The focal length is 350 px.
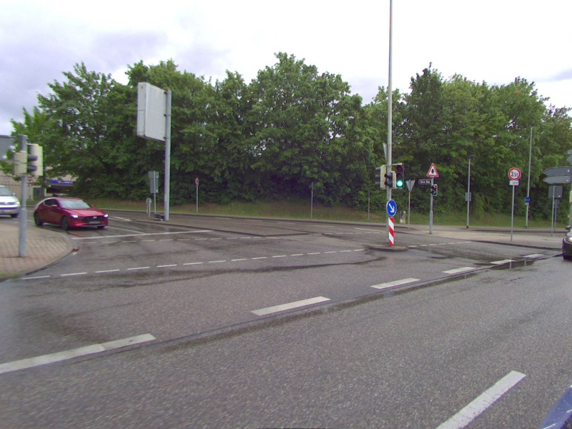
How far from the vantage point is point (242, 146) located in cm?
3270

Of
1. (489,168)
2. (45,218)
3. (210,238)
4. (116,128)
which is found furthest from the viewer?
(489,168)

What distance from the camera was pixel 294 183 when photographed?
37728 mm

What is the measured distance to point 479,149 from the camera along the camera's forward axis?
36.6 metres

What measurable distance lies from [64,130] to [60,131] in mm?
384

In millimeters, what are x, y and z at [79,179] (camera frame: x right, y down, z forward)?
(-21341, -3509, 37344)

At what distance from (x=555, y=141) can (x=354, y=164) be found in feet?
93.0

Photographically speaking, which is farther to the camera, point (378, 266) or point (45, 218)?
point (45, 218)

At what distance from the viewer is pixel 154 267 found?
8.75 m

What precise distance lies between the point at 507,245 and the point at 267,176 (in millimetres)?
23450

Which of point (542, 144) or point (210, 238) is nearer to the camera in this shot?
point (210, 238)

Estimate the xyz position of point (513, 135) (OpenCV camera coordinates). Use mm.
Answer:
(23166, -7752, 35424)

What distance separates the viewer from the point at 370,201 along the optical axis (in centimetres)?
3696

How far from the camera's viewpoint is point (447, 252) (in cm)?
1231

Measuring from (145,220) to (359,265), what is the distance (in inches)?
656

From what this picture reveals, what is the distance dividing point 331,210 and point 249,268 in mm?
27351

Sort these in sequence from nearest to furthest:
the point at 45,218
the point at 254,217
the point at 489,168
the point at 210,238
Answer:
the point at 210,238 → the point at 45,218 → the point at 254,217 → the point at 489,168

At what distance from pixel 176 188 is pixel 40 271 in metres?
27.4

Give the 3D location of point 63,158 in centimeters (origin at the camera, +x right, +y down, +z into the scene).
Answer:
(-2441, -594, 3961)

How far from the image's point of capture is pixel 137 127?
21055 millimetres

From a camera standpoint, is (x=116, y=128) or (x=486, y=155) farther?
(x=486, y=155)

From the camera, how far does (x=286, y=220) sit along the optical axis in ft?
92.8

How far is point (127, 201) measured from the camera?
1439 inches
